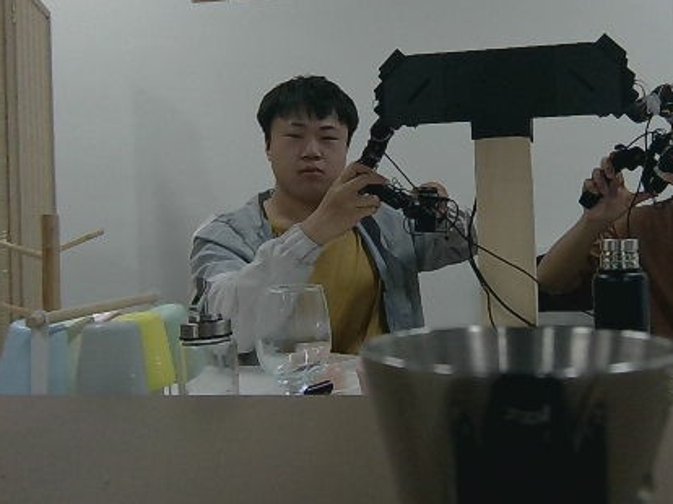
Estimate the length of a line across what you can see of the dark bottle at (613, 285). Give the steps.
Actual span: about 6.6 cm
Opposite edges: (594, 285), (647, 285)
Span in the image = 647 - 594 = 53 px
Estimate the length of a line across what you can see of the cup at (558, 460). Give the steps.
Actual span: about 8.7 cm
Opposite edges: (390, 460), (652, 460)
Span in the image = 652 - 390 = 262 px
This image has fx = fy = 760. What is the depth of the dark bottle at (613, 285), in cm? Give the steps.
Distance from the camera = focal length * actual span / span in the image = 760 * 6.6 / 53 = 94.6 cm
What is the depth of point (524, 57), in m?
1.255
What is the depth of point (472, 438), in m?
0.208
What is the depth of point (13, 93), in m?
1.928
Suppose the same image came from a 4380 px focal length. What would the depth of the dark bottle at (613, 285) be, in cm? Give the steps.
Distance from the camera = focal length * actual span / span in the image = 4380 * 6.6 / 53 = 545.4 cm
